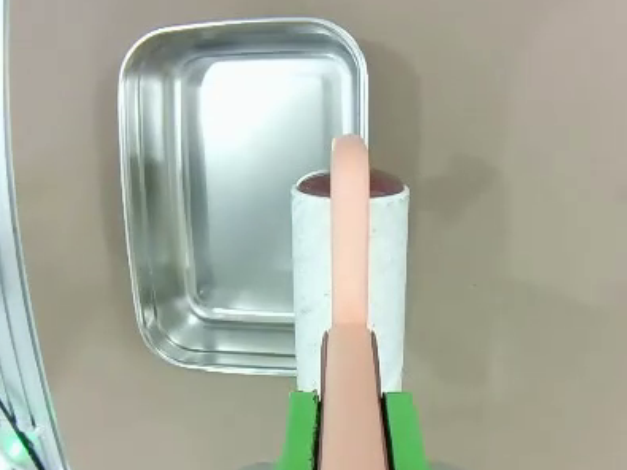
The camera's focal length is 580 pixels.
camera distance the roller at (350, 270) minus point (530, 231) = -16.2cm
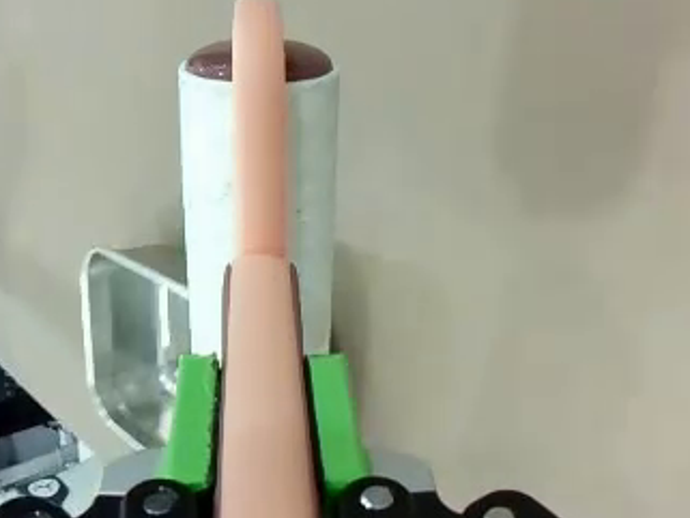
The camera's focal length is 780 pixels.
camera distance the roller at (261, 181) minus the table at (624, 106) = -11.0cm
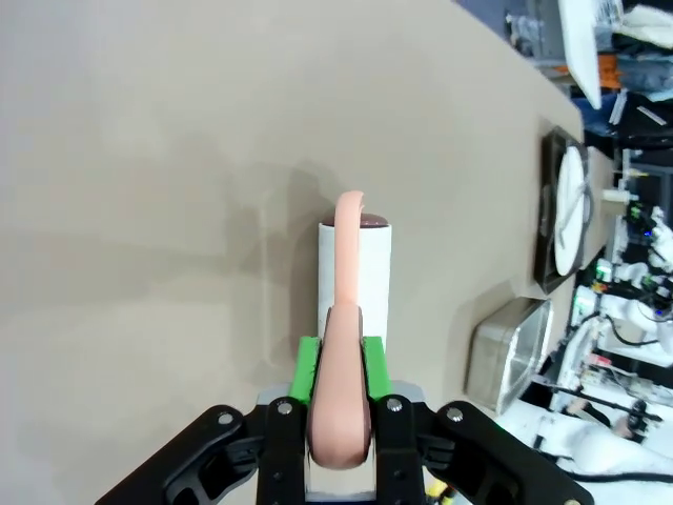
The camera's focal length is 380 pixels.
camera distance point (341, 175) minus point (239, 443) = 15.2cm
